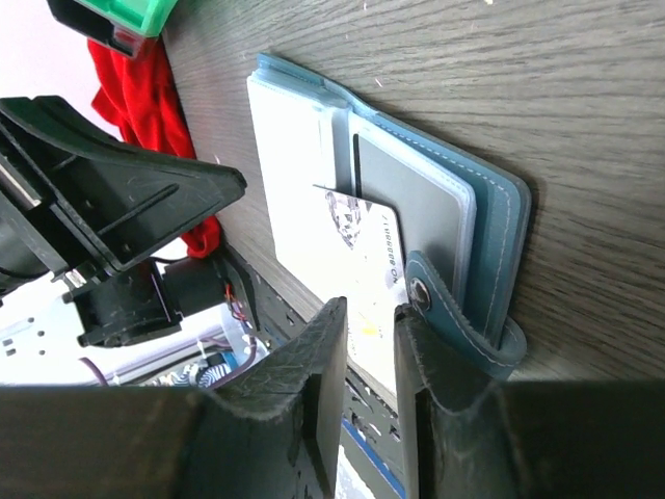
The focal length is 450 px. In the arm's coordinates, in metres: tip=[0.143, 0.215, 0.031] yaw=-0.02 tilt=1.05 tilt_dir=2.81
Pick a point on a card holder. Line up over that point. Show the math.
Card holder: at (470, 321)
Spot straight below the gripper: (422, 288)
Error right in the image ≈ 0.032 m
Error up in the image ≈ 0.014 m, ignoring height (the point only appears below the landing spot because of the viewpoint)
Image right, in the arm's axes = (cos(yaw), sin(yaw)) = (cos(-0.02), sin(-0.02)) = (1.000, -0.020)
Image up, in the arm's axes = (-sin(yaw), cos(yaw)) = (0.020, 1.000)
Move = error right × image right + error up × image up = 0.032 × (1.000, -0.020) + 0.014 × (0.020, 1.000) = (0.032, 0.013) m
New position = tip + move = (0.143, 0.215) + (0.032, 0.013) = (0.175, 0.228) m
Length of the move = √(0.032² + 0.013²) = 0.035 m
Already lined up (within 0.02 m)? 0.035 ≥ 0.02, so no
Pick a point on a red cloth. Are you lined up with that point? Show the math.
Red cloth: at (136, 98)
Spot straight below the gripper: (422, 288)
Error right in the image ≈ -0.398 m
Error up in the image ≈ -0.020 m, ignoring height (the point only appears above the landing spot because of the viewpoint)
Image right, in the arm's axes = (cos(yaw), sin(yaw)) = (cos(-0.02), sin(-0.02)) = (1.000, -0.020)
Image up, in the arm's axes = (-sin(yaw), cos(yaw)) = (0.020, 1.000)
Move = error right × image right + error up × image up = -0.398 × (1.000, -0.020) + (-0.020) × (0.020, 1.000) = (-0.398, -0.012) m
New position = tip + move = (0.143, 0.215) + (-0.398, -0.012) = (-0.255, 0.203) m
Length of the move = √((-0.398)² + (-0.012)²) = 0.398 m
Lined up (within 0.02 m)? 0.398 ≥ 0.02, so no
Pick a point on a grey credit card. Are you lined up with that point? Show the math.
Grey credit card: at (430, 198)
Spot straight below the gripper: (422, 288)
Error right in the image ≈ 0.014 m
Error up in the image ≈ 0.044 m
Image right, in the arm's axes = (cos(yaw), sin(yaw)) = (cos(-0.02), sin(-0.02)) = (1.000, -0.020)
Image up, in the arm's axes = (-sin(yaw), cos(yaw)) = (0.020, 1.000)
Move = error right × image right + error up × image up = 0.014 × (1.000, -0.020) + 0.044 × (0.020, 1.000) = (0.015, 0.044) m
New position = tip + move = (0.143, 0.215) + (0.015, 0.044) = (0.158, 0.259) m
Length of the move = √(0.015² + 0.044²) = 0.046 m
Lined up (within 0.02 m)? 0.046 ≥ 0.02, so no
